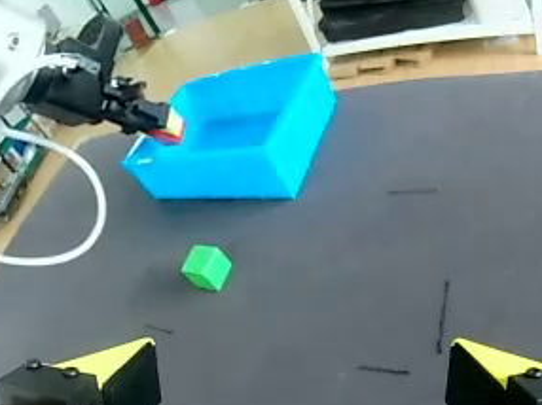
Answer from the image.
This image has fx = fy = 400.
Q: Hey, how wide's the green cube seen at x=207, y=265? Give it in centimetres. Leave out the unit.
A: 4.5
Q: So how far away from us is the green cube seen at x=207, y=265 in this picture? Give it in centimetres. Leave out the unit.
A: 35.2
